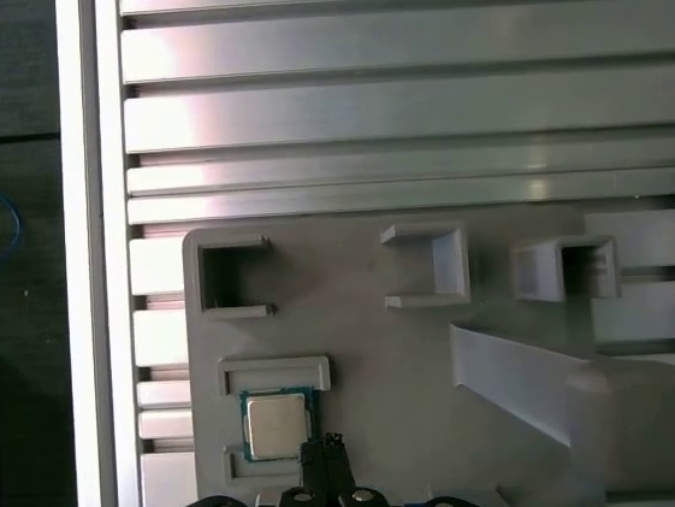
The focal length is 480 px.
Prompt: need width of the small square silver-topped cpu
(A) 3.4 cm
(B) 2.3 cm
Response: A

